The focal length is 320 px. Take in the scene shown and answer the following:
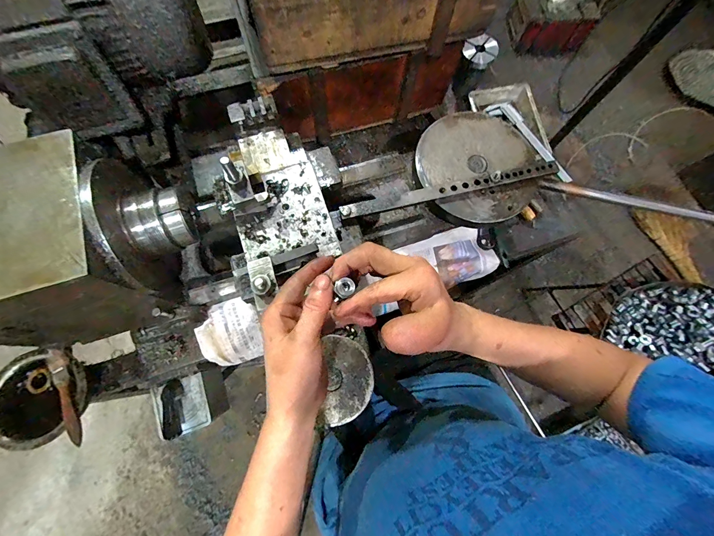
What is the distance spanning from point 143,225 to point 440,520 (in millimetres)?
381

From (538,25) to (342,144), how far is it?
5.498ft

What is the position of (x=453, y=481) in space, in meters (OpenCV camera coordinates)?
(0.082, 0.182, 0.274)

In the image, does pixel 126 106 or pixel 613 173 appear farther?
pixel 613 173

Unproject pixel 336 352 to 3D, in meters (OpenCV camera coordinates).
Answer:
(-0.025, 0.100, 0.381)

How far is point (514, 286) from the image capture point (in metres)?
1.306

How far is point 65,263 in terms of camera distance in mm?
271

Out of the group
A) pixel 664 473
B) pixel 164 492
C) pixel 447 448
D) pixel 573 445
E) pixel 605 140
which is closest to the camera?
pixel 664 473

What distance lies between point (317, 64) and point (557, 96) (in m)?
1.680

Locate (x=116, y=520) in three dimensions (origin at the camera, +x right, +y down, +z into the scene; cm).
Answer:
(-81.3, 85.2, 108.5)

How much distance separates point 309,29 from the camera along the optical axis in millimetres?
435

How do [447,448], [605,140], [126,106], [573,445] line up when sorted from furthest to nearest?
[605,140] → [126,106] → [447,448] → [573,445]

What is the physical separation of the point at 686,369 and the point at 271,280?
0.377m

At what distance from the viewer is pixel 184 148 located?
65.6cm

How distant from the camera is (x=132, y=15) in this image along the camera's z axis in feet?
1.422

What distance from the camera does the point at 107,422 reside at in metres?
1.155

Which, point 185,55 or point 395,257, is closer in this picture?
point 395,257

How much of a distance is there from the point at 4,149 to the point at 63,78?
7.19 inches

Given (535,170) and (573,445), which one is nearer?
(573,445)

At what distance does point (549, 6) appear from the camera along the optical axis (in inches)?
62.42

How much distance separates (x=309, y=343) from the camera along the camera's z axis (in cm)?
24.7

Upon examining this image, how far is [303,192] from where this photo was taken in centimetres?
41.0

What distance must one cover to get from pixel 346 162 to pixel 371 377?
1.483 ft
